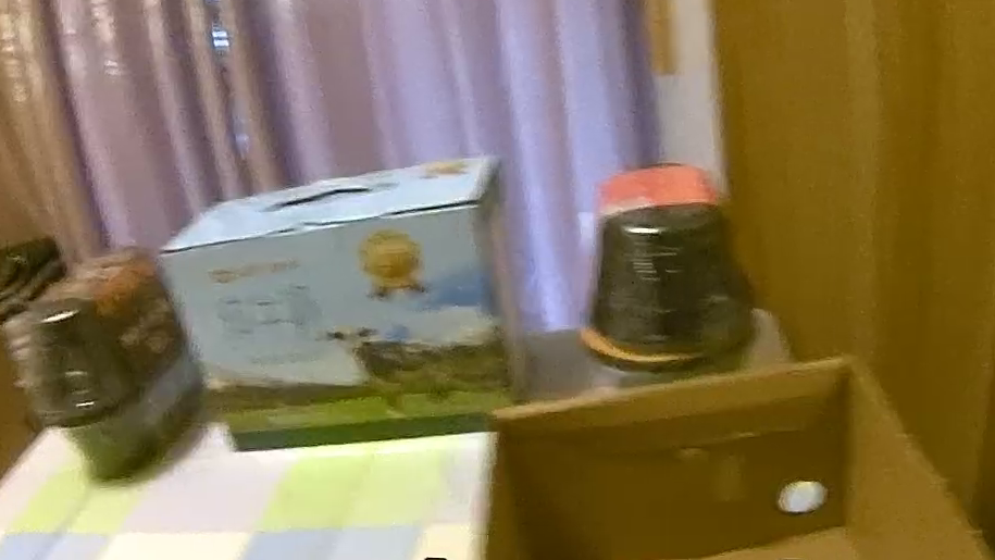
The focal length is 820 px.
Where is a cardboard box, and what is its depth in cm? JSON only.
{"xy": [344, 309], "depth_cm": 61.3}
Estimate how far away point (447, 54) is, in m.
1.409
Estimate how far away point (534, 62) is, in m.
1.417
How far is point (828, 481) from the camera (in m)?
0.498
